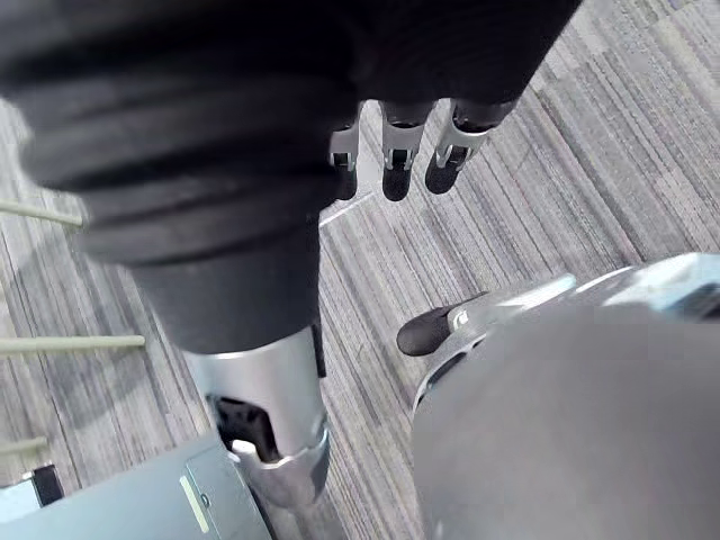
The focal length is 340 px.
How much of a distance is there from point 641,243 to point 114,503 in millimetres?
843

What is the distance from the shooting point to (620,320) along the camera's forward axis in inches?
4.58

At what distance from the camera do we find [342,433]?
634mm

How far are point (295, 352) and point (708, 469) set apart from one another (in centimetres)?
9.3

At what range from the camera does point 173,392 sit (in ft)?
2.441

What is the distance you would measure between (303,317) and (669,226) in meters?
0.671

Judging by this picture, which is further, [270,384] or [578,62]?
[578,62]

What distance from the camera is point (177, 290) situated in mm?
51

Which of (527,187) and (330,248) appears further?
(330,248)

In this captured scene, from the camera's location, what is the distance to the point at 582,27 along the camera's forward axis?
55.4 cm

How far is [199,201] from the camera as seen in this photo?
0.045 metres

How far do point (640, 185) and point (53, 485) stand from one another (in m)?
1.359

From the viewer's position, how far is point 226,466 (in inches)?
25.28

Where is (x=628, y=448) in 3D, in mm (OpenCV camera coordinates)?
(71, 42, 86)

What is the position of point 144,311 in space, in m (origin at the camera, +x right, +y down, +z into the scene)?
(-0.467, 0.067, 0.781)

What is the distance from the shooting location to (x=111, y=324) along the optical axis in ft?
2.638

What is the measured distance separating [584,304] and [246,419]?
140mm

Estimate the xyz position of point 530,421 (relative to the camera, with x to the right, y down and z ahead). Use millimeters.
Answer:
(60, 46, 112)

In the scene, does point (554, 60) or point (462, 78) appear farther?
point (554, 60)

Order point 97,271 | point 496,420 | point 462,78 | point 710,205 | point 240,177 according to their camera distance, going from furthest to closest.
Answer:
point 97,271
point 710,205
point 496,420
point 462,78
point 240,177

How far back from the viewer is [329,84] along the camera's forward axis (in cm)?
4.7

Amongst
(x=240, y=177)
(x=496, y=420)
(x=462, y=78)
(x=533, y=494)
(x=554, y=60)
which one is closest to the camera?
(x=240, y=177)

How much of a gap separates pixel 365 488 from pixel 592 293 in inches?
23.46
